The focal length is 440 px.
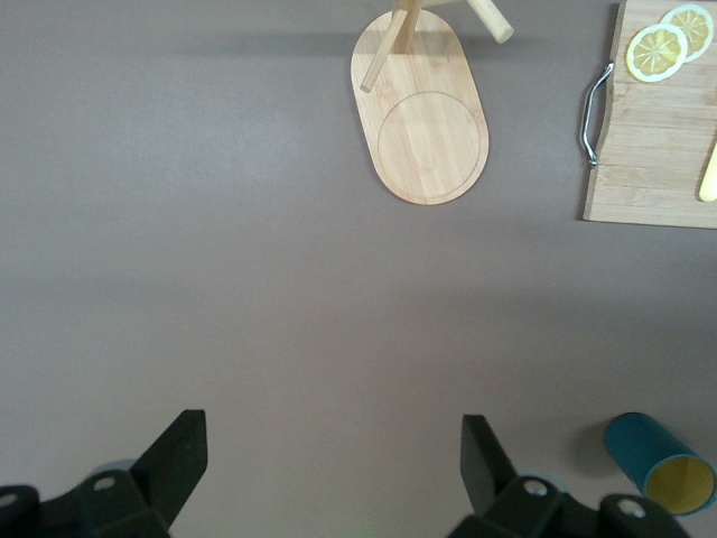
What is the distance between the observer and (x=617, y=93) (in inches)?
18.89

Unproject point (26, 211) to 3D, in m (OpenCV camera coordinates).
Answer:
(-0.424, -0.079, 0.544)

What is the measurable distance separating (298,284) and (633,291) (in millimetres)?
424

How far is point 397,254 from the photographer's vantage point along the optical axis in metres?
0.54

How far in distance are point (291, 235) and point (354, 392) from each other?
0.23 meters

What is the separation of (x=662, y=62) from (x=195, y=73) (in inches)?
20.55

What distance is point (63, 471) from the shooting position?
624mm

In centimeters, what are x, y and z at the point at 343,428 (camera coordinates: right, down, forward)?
(-2.6, 21.3, 59.7)

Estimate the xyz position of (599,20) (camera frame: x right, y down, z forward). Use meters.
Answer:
(0.265, -0.282, 0.480)

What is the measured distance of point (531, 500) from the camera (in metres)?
0.10

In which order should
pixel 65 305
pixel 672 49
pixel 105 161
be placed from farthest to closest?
pixel 65 305 > pixel 105 161 > pixel 672 49

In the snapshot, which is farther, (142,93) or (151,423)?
(151,423)

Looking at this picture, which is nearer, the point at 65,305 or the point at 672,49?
the point at 672,49

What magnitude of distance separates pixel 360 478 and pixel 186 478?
0.53 meters

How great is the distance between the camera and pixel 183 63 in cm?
50.2

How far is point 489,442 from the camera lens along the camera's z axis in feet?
0.42

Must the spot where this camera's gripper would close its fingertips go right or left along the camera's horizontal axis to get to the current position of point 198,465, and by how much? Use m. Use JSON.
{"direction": "left", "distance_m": 0.045}

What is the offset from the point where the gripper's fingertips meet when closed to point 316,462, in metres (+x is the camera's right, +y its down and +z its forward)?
(-0.054, 0.203, 0.445)

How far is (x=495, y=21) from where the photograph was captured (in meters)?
0.24

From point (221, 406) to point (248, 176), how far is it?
0.31 metres

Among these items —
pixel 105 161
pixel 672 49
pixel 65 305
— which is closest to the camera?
pixel 672 49

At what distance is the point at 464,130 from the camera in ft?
1.64

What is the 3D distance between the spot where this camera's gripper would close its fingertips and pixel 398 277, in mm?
393

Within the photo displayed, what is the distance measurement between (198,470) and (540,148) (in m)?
0.50

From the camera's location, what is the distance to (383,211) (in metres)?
0.53

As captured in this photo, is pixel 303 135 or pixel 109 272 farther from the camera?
pixel 109 272

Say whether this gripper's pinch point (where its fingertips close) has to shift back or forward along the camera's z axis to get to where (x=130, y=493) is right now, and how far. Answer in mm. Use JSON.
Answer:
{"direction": "back", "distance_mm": 61}
